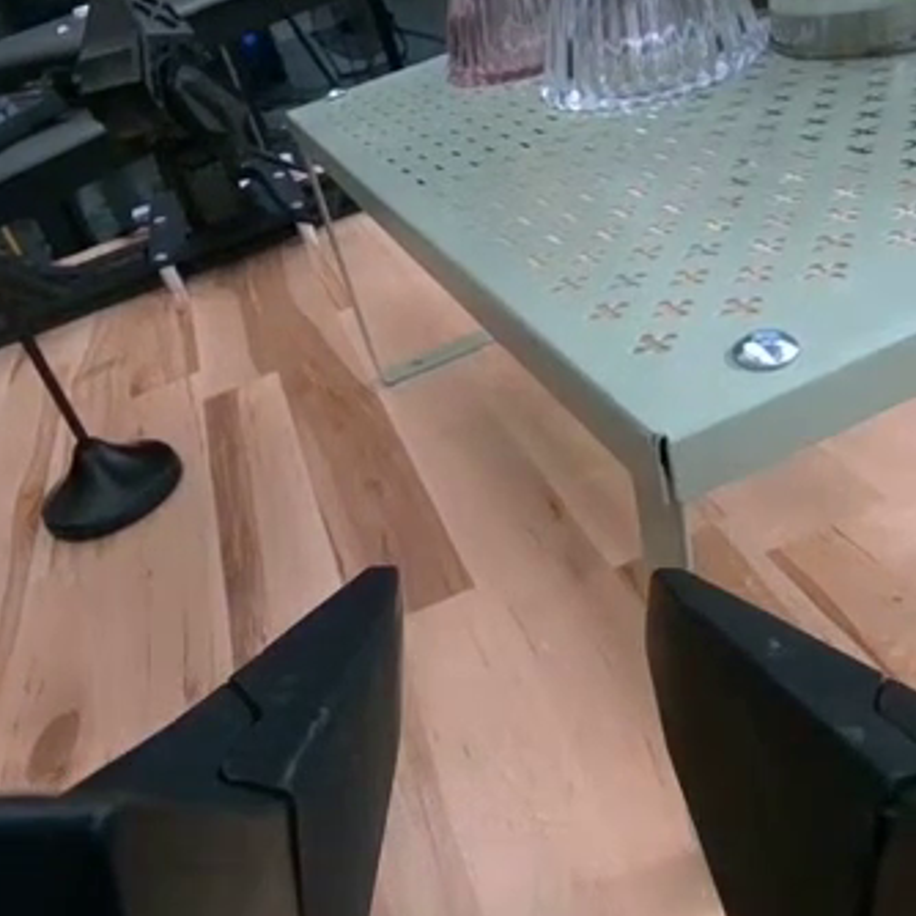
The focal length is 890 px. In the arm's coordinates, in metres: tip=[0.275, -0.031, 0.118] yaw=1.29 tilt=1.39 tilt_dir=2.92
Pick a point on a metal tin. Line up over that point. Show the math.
Metal tin: pixel (857, 4)
Where the gripper would land: below the picture
Gap right in the picture ≈ 0.103 m
Gap up in the picture ≈ 0.171 m
Picture right, in the arm's axes = (cos(yaw), sin(yaw)) = (cos(1.29), sin(1.29)) = (0.277, 0.961)
Picture up, in the arm's axes = (-sin(yaw), cos(yaw)) = (-0.961, 0.277)
Move = gap right × picture right + gap up × picture up = 0.103 × (0.277, 0.961) + 0.171 × (-0.961, 0.277) = (-0.136, 0.146) m
Target = tip + move = (0.275, -0.031) + (-0.136, 0.146) = (0.139, 0.115) m
Distance to move = √((-0.136)² + 0.146²) = 0.200 m
Lined up to begin with (within 0.02 m)? 0.200 ≥ 0.02, so no
